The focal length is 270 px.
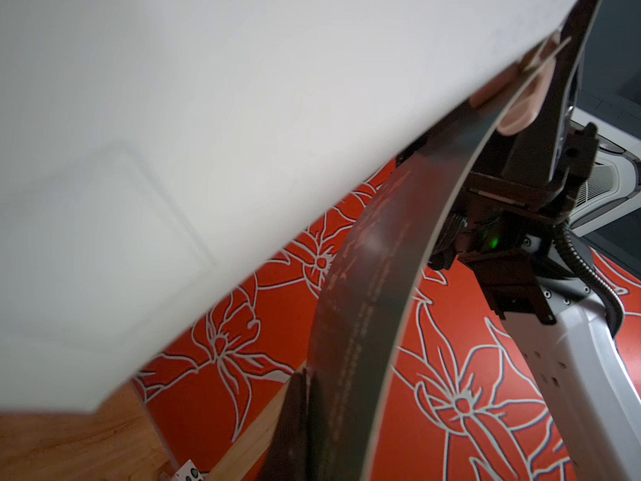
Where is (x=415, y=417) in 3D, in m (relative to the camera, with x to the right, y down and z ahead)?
(0.191, 0.335, 0.568)

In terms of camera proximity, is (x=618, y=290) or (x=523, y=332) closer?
(x=523, y=332)

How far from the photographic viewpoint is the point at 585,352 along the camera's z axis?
0.715 feet

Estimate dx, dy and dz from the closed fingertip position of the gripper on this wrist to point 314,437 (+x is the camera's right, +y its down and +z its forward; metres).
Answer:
(0.002, -0.003, -0.030)

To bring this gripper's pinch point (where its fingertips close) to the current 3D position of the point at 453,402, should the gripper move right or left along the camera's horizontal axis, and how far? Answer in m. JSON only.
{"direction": "right", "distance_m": 0.274}

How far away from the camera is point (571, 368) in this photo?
0.730 feet

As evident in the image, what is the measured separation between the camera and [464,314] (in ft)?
2.072

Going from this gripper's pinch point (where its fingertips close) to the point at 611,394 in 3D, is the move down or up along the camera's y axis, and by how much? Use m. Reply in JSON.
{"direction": "down", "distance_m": 0.061}

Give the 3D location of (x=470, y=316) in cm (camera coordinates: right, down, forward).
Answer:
(33.7, 15.9, 62.9)

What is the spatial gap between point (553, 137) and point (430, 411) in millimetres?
585

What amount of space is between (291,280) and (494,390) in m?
0.481

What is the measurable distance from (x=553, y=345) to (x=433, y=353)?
407 mm

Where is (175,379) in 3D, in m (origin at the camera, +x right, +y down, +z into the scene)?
(-0.329, 0.294, 0.605)

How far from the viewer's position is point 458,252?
245mm

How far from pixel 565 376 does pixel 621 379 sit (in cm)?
3.3

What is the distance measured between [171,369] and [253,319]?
0.689ft

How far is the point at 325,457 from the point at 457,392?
63.8 centimetres

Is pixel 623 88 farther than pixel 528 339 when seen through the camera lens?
Yes

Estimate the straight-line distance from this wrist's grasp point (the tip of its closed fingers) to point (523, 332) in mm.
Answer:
247

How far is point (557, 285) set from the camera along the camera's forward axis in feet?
0.724

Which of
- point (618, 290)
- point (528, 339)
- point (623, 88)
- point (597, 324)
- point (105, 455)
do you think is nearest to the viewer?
point (597, 324)

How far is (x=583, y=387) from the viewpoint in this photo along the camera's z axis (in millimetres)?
220

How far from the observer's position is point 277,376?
0.603 m

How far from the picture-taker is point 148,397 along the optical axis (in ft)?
1.946

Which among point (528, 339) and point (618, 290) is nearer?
point (528, 339)

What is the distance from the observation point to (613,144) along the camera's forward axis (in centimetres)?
143.2

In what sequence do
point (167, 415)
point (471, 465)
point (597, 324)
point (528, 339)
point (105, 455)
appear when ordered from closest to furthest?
point (597, 324)
point (528, 339)
point (105, 455)
point (471, 465)
point (167, 415)
